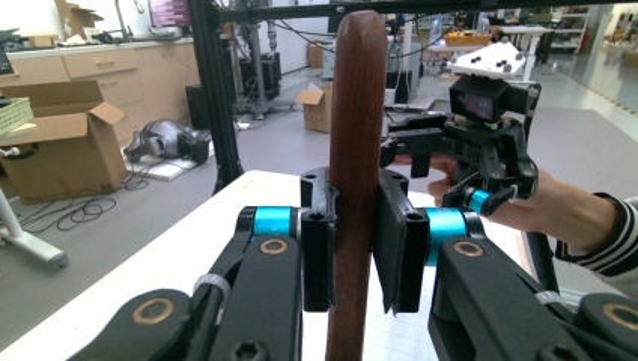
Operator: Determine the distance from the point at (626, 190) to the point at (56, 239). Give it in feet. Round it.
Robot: 10 ft
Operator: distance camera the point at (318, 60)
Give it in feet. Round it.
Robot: 19 ft
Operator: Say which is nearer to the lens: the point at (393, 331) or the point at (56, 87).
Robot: the point at (393, 331)
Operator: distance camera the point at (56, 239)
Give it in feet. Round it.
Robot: 5 ft
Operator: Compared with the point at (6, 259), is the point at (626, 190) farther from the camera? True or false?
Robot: true
